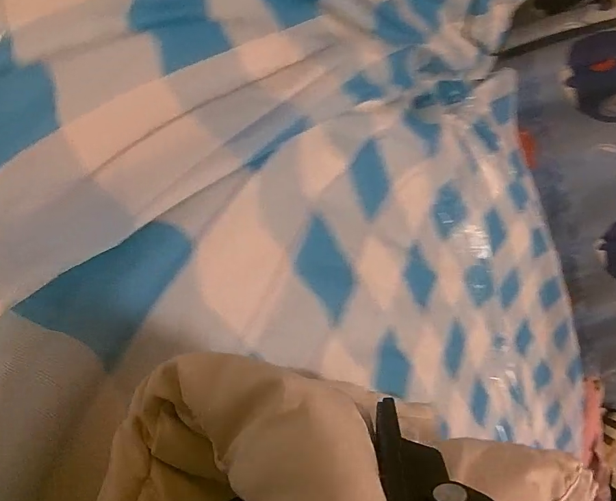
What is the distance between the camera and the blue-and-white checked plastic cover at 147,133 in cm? Approximately 14.3 cm
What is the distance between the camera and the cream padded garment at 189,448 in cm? Approximately 9.4 cm
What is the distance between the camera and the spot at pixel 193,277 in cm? Approximately 14.3 cm
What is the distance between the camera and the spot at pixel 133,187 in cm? Approximately 13.2 cm
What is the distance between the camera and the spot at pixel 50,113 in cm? Approximately 10.9 cm
